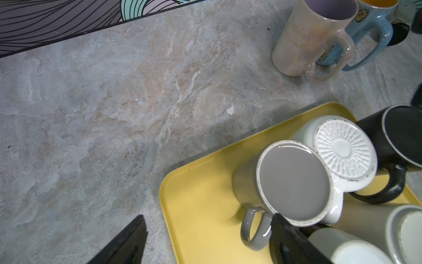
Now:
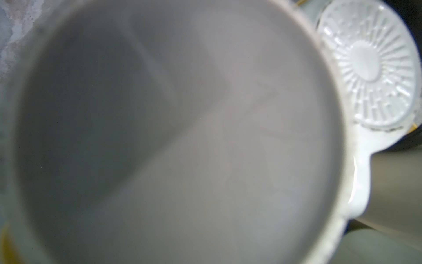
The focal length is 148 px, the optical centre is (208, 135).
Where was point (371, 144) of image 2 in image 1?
[342, 185]
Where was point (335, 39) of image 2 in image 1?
[327, 136]
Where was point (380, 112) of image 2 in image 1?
[346, 171]
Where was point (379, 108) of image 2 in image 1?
[346, 169]
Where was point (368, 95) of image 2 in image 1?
[341, 162]
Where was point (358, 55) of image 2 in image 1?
[338, 145]
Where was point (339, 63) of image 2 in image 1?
[327, 146]
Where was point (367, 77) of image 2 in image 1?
[342, 155]
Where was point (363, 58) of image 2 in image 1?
[341, 146]
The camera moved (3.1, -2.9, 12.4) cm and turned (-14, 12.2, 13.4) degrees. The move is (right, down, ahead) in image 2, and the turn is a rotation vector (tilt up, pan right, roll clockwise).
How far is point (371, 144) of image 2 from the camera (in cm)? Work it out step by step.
Same point in image 1: (342, 185)
Lens distortion: small
Corrected for the turn = (342, 185) rotated by (14, -12.2, -13.4) degrees = (294, 120)
Parallax in x = 294 - 371 = -77 px
Pixels from centre = 294 - 208 = 86 px
Depth = (focal length * move right - pixels from centre * move ahead) / parallax = (148 * 3.1 - 86 * 12.4) / (-77) = (458.8 - 1066.4) / (-77) = -607.6 / (-77) = 7.9 cm
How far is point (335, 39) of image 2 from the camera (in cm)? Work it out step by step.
Same point in image 1: (327, 136)
Lens distortion: small, but non-square pixels can throw off triangulation
Depth by eye: about 7.5 cm
